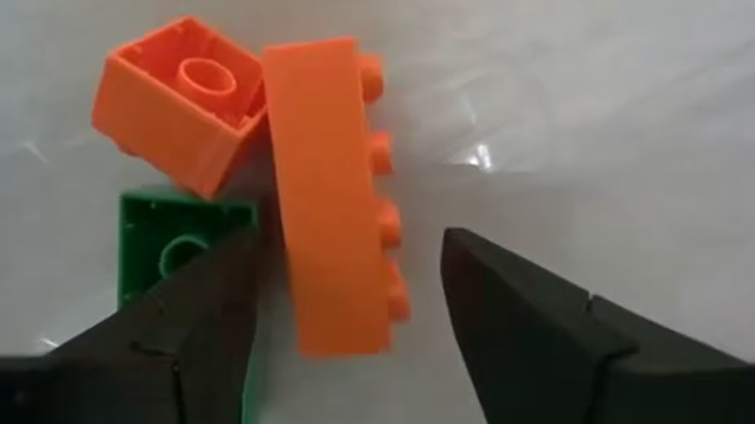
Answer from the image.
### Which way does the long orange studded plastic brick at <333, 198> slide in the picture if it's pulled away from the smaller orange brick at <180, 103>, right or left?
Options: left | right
right

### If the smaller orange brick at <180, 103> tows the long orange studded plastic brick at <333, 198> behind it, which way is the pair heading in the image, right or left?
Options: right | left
left

